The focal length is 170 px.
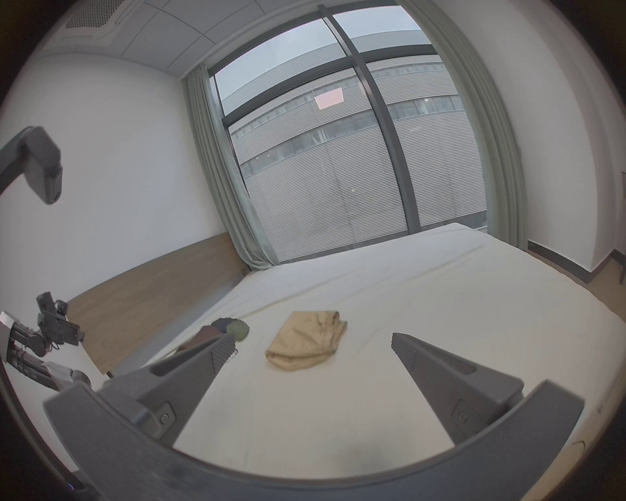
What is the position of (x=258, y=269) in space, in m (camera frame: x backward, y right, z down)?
(-1.595, -0.529, 0.176)

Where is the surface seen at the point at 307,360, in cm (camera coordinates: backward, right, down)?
(-45.9, -1.6, 33.2)

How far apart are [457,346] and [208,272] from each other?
4.963 ft

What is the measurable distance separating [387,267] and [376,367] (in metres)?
0.60

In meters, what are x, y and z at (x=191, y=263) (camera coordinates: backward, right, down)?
(-1.094, -0.904, 0.091)

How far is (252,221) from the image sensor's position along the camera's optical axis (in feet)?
4.91

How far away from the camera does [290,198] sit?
1.53 meters

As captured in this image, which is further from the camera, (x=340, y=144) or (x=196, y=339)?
(x=340, y=144)

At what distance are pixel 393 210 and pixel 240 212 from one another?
1.38 meters

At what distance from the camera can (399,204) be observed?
134.2cm

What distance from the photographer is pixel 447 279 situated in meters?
0.58

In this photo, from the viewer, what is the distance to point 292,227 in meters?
1.60

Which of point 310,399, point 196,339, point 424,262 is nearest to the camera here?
point 310,399

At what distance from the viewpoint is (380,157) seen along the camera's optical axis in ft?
4.15

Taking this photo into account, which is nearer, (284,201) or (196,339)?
(196,339)

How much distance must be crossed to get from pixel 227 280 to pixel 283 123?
1512 millimetres

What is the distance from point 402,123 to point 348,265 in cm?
121.8

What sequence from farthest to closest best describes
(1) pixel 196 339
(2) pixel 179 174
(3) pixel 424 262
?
1. (2) pixel 179 174
2. (3) pixel 424 262
3. (1) pixel 196 339

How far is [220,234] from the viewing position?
144.1cm

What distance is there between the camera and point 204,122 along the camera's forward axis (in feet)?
4.06

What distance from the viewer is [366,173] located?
52.41 inches

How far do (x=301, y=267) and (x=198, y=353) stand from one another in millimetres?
1300
